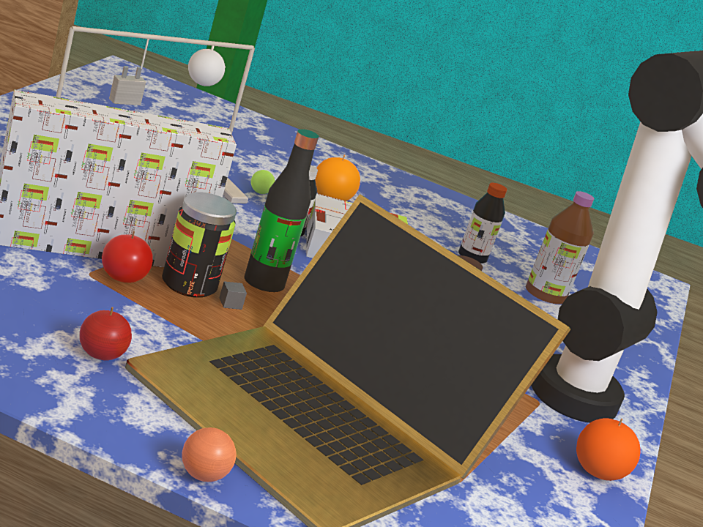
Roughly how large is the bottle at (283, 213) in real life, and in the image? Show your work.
Actual span ≈ 23.7 cm
Endpoints: (261, 290), (309, 130)
Span in the image = √((309 - 261)² + (290 - 130)²) = 167 px
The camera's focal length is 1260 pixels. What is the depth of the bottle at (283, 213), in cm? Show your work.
Distance from the camera = focal length · actual span / span in the image = 1260 · 23.7 / 167 = 178.8 cm
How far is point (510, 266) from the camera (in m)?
2.114
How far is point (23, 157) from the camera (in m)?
1.613
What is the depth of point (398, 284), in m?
1.590
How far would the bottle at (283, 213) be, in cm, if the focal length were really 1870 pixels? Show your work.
Distance from the camera = focal length · actual span / span in the image = 1870 · 23.7 / 167 = 265.4 cm
